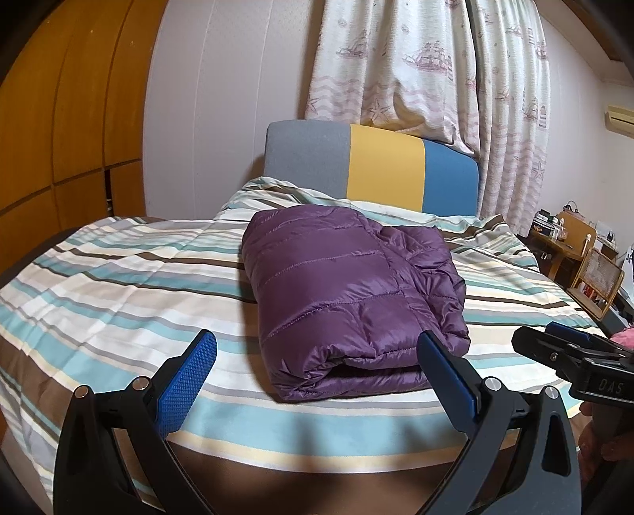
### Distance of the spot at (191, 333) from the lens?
From where the picture was taken, the spot at (191, 333) is about 249 mm away.

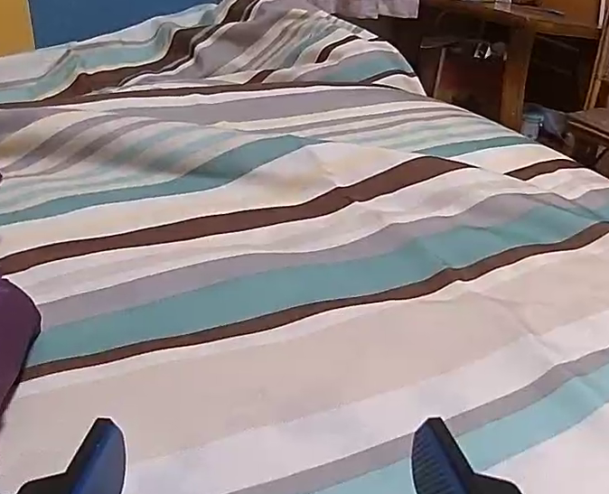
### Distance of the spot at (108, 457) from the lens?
From where the picture was taken, the spot at (108, 457) is about 101 mm away.

